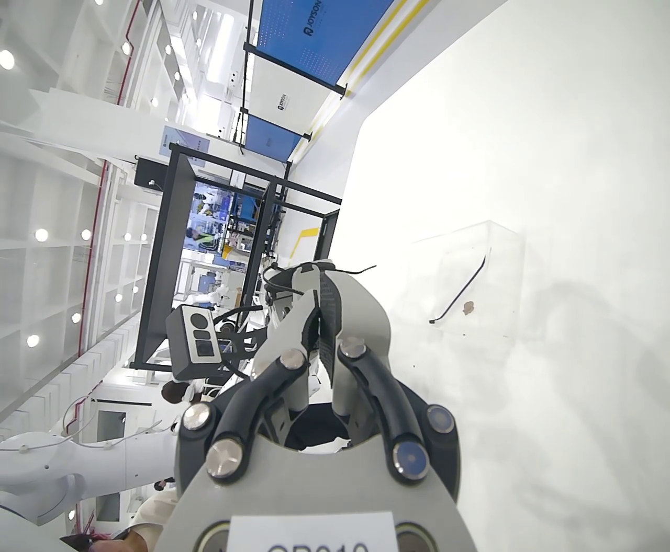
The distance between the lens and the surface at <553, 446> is 15.7cm.
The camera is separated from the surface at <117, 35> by 261.9cm.
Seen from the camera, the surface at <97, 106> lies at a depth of 201.5cm.
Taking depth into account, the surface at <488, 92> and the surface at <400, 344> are 32.0cm apart.
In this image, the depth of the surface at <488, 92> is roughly 27.6cm.
